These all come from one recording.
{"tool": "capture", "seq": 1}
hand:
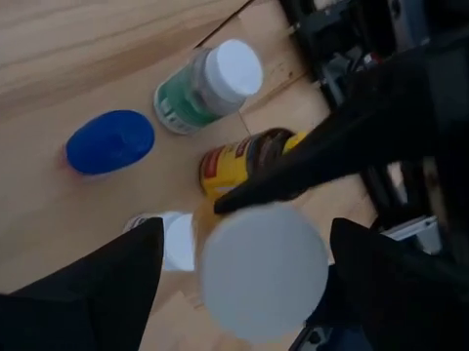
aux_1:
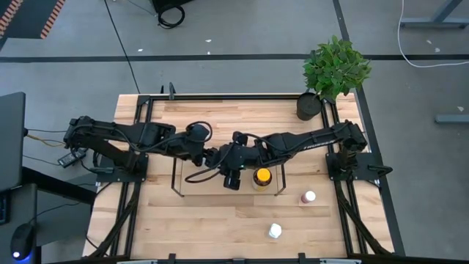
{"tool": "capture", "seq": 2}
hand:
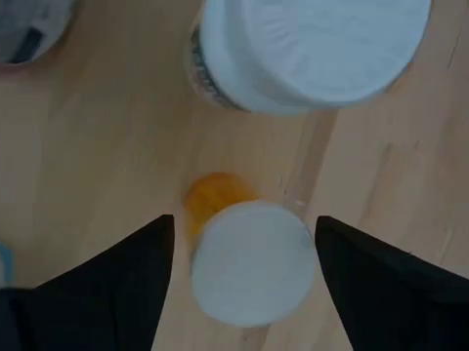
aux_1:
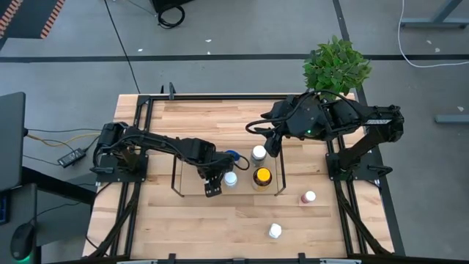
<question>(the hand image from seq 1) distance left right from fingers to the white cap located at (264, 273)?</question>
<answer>right 4 millimetres</answer>
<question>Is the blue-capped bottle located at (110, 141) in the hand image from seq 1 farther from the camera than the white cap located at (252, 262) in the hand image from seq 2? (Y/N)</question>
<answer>Y</answer>
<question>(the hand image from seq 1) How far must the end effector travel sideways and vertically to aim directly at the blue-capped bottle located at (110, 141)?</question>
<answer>left 87 millimetres / up 6 millimetres</answer>
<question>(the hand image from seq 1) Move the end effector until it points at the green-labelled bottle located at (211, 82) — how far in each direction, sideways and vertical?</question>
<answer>left 19 millimetres / up 41 millimetres</answer>
